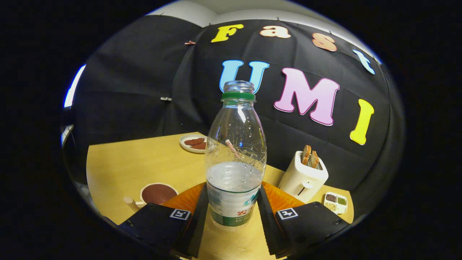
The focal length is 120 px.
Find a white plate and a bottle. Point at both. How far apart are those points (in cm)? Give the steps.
White plate: at (186, 137), depth ≈ 65.0 cm
Bottle: at (236, 142), depth ≈ 9.3 cm
Difference in the image plane ≈ 27.7 cm
Depth difference = 65.0 − 9.3 = 55.7 cm
Total distance = √(difference in the image plane² + depth difference²) = √(27.7² + 55.7²) = 62.2 cm
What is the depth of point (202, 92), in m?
0.815
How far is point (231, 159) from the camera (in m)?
0.094
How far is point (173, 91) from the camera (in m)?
0.893
